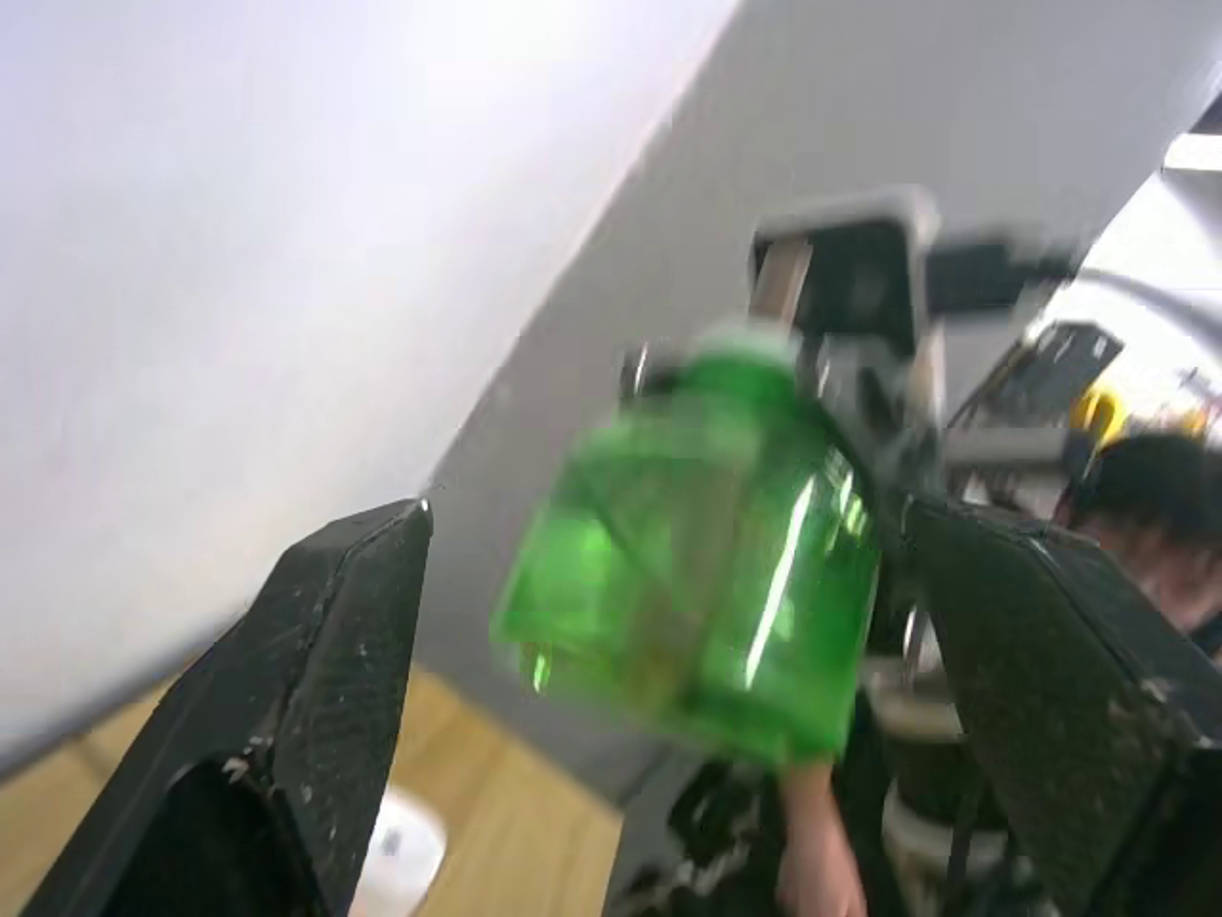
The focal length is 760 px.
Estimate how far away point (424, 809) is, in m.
0.45
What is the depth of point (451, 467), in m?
0.70
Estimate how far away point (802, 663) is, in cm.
9.6
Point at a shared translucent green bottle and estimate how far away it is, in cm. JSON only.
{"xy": [690, 591], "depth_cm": 9.7}
